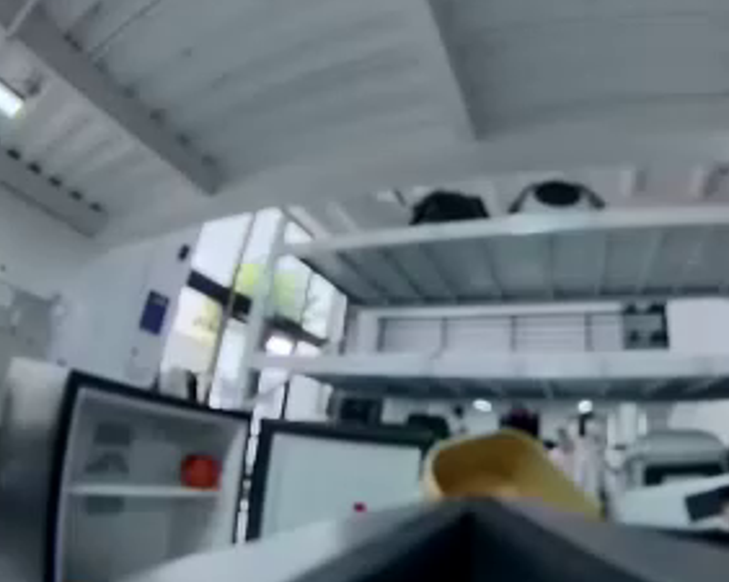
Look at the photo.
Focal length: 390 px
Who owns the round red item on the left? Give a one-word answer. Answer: Unknown
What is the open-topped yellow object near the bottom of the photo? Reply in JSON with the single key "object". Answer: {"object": "container"}
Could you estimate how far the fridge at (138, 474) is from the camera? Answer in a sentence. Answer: The fridge at (138, 474) lies at roughly 80 centimeters from the camera.
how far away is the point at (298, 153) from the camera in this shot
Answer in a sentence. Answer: The distance between the lens and the point at (298, 153) is 257 centimeters.
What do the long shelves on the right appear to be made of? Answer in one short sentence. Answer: They appear to be made of metal.
